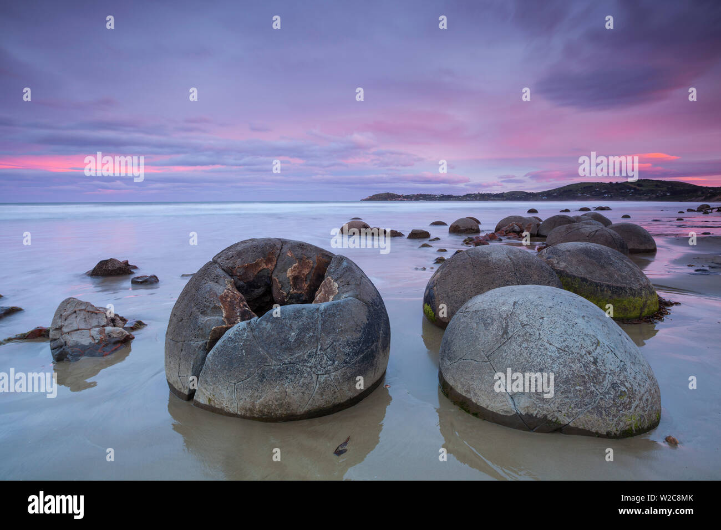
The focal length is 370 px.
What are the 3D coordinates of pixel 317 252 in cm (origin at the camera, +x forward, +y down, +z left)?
(466, -16, 54)

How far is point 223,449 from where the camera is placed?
3035 millimetres

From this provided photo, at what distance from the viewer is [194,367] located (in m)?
3.56

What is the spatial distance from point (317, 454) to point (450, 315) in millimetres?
3129

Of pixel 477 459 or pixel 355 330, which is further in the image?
pixel 355 330

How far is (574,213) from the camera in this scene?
40781 mm

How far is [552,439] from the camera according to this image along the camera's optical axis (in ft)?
9.82

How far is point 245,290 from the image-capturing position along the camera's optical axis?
4453 millimetres

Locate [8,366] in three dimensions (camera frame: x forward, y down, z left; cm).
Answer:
(463, 126, 436)

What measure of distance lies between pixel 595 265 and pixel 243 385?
18.6ft

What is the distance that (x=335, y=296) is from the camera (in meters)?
3.90

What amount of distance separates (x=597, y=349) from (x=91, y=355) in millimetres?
5786

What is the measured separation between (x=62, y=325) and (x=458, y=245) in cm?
1456

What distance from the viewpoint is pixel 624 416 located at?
116 inches

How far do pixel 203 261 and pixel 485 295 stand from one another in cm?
1034

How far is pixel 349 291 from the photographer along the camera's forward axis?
388 centimetres

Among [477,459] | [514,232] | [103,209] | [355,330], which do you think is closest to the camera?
[477,459]

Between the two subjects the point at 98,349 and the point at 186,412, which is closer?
the point at 186,412

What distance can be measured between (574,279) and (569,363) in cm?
353

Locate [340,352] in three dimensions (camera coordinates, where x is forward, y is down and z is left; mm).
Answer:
(3354, 783, 181)

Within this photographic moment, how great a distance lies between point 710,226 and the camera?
2217 cm

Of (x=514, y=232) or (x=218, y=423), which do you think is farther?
(x=514, y=232)

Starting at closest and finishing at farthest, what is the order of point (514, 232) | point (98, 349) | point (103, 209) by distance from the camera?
point (98, 349), point (514, 232), point (103, 209)
